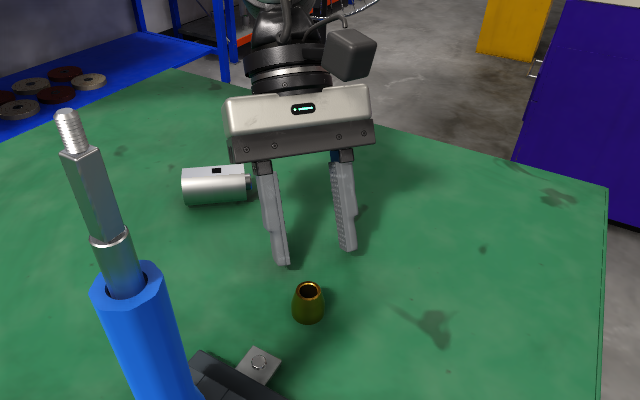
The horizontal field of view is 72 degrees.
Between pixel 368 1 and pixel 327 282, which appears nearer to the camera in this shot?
pixel 327 282

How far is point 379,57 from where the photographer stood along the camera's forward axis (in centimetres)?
301.6

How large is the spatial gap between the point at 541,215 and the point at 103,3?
2.723 m

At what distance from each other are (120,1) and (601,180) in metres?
2.610

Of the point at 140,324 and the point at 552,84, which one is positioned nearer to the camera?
the point at 140,324

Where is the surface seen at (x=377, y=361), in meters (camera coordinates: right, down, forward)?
(0.039, 0.110, 0.300)

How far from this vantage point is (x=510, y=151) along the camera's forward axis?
207.9cm

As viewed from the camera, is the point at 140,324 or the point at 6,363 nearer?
the point at 140,324

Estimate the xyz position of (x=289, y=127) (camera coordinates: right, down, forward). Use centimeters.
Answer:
(-2.3, -5.4, 32.5)

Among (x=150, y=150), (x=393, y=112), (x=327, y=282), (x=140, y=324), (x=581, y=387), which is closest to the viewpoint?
(x=140, y=324)

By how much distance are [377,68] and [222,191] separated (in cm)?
262.7

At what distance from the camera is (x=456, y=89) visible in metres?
2.628

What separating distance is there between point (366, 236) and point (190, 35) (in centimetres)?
289.0

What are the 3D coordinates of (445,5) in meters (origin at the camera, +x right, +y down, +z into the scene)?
(1.190, -1.844, 4.163)

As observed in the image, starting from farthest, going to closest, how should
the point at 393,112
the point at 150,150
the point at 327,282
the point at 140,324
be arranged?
the point at 393,112 → the point at 150,150 → the point at 327,282 → the point at 140,324

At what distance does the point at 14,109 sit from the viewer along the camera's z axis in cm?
179.4

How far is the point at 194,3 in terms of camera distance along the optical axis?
10.013ft

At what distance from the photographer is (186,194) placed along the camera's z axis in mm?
407

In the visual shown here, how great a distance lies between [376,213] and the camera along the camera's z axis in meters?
0.425

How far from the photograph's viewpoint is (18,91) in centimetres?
193.7

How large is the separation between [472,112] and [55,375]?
2.407m

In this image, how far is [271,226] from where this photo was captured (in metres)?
0.340

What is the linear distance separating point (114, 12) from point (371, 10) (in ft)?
7.410
